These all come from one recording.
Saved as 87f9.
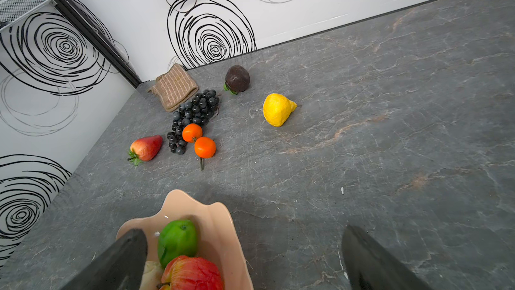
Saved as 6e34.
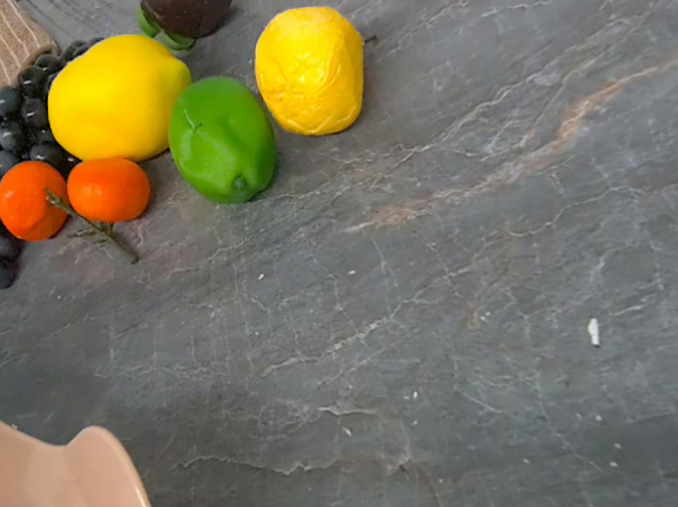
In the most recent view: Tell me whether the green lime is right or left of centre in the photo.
left

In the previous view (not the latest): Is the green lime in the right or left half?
left

